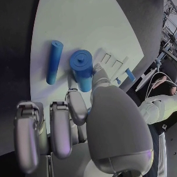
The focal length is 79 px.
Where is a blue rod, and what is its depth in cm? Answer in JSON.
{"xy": [53, 61], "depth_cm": 8.3}
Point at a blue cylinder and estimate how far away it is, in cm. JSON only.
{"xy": [82, 69], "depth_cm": 10.0}
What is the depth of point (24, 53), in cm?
6.8
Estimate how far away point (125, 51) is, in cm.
18.5
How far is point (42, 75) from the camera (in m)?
0.102
